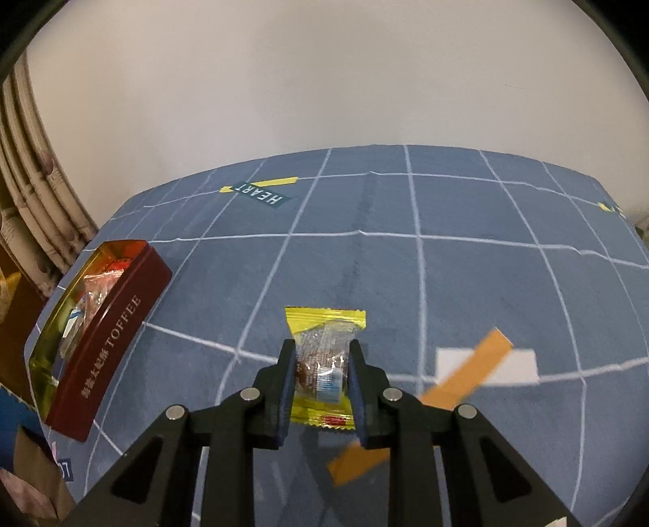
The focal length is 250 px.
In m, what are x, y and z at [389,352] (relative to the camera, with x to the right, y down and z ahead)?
(0.043, 0.044, 0.145)

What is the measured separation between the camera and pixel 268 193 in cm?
32.2

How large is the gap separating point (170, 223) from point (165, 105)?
29.8 cm

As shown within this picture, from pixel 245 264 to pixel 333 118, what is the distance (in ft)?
0.956

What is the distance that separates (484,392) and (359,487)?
88mm

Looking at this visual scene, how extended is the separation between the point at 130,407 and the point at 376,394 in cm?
20.4

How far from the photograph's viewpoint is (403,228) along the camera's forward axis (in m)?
0.218

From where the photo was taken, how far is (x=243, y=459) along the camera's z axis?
51 millimetres

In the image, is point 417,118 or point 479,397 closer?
point 479,397

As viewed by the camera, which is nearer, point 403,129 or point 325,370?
point 325,370

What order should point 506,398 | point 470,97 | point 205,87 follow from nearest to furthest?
point 506,398
point 470,97
point 205,87

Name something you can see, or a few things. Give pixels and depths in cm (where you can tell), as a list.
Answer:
- HEART label (259, 194): 32.6 cm
- yellow-edged clear snack packet (324, 360)
- blue checked cloth (446, 264): 18.0 cm

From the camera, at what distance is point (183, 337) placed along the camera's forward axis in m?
0.186

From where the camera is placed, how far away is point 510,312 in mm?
138

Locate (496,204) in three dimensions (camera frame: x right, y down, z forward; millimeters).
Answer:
(194, -84, 215)

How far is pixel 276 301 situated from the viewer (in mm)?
192

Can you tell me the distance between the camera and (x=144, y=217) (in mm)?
414

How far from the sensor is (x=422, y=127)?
0.317m
